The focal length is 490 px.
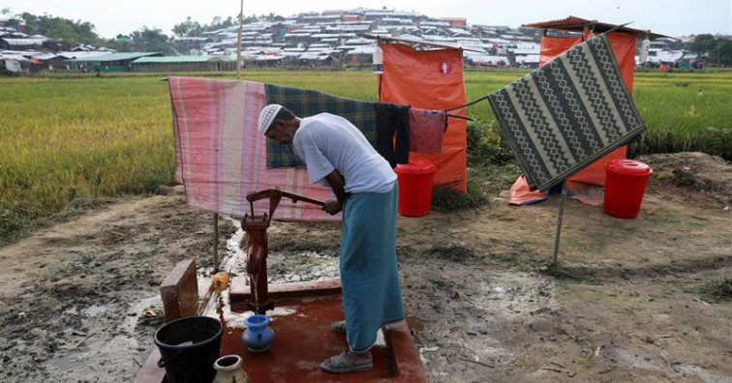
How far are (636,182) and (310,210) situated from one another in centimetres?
389

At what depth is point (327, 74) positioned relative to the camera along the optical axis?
94.9ft

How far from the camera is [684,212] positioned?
20.5 ft

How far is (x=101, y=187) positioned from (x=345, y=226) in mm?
5383

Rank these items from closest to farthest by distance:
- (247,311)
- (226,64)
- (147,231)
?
(247,311) → (147,231) → (226,64)

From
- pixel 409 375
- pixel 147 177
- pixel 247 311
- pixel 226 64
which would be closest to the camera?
pixel 409 375

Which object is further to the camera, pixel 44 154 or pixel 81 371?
pixel 44 154

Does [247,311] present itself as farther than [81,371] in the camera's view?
Yes

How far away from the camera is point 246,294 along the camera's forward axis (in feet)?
12.8

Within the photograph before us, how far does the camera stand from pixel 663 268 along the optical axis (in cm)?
464

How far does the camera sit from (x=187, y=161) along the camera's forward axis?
410 centimetres

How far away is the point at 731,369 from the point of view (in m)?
3.06

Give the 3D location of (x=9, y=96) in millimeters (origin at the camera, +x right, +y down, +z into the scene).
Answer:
(-11749, -3140, 16172)

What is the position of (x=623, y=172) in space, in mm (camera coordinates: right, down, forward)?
(3028, -222, 5785)

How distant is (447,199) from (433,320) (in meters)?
2.76

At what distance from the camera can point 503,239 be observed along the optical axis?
211 inches

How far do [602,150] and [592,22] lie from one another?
241 centimetres

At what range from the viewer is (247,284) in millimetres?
4035

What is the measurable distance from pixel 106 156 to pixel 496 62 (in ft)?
131

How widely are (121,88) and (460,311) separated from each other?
20.3 metres

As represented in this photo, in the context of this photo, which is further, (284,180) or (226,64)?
(226,64)

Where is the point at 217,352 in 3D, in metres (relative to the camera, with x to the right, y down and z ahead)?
(-0.84, 0.91, 2.77)

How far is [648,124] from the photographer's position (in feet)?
30.3
